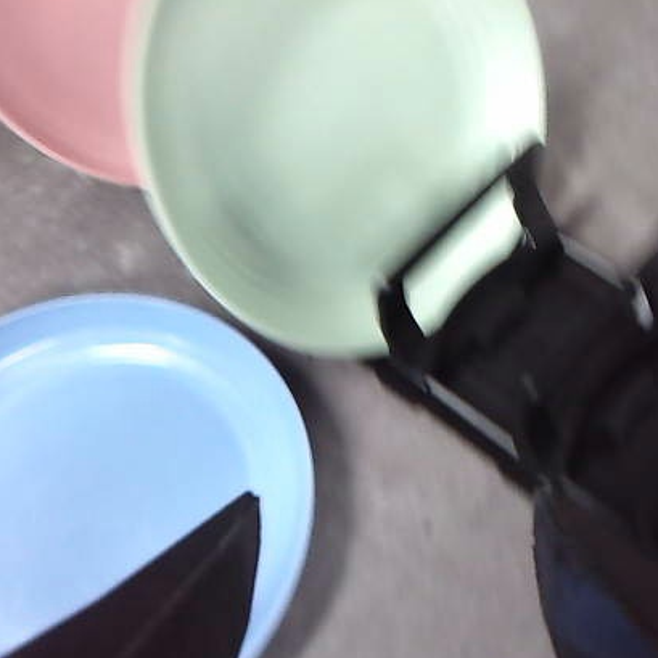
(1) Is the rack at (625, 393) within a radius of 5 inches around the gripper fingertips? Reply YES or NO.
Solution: NO
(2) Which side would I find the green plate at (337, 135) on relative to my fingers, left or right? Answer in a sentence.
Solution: I'd say left.
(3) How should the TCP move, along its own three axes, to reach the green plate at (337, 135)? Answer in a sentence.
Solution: Go 1.0 inches to the left, 1.6 inches up and 8.7 inches forward.
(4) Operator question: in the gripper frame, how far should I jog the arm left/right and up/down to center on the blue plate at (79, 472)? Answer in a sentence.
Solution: Aligning the claw with the blue plate at (79, 472) in the tool frame takes 5.4 inches to the left and 3.8 inches down.
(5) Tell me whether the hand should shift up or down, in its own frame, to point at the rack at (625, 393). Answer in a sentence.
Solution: In the gripper's own frame, pointing straight at the rack at (625, 393) requires the gripper to move down.
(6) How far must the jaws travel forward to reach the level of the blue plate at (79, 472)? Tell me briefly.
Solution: About 6.7 inches.
